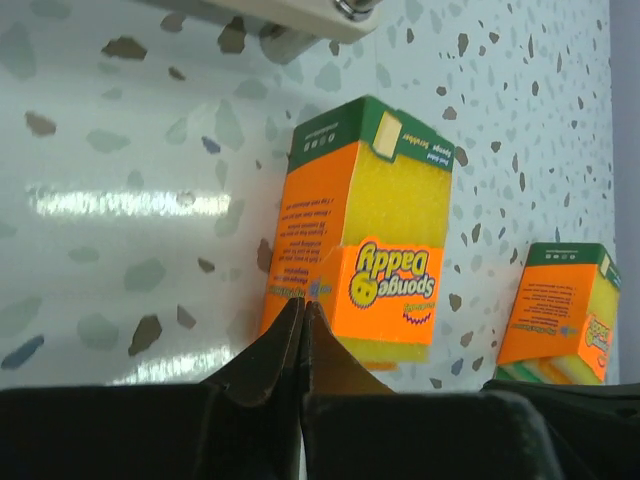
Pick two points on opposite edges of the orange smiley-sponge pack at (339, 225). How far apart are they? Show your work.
Real size ≈ 9.0 cm
Opposite edges: (280, 215), (443, 243)
Size in the image = √((443 - 280)² + (243 - 215)²) = 165 px
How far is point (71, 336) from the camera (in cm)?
16.5
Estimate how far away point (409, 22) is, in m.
0.302
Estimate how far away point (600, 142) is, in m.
0.554
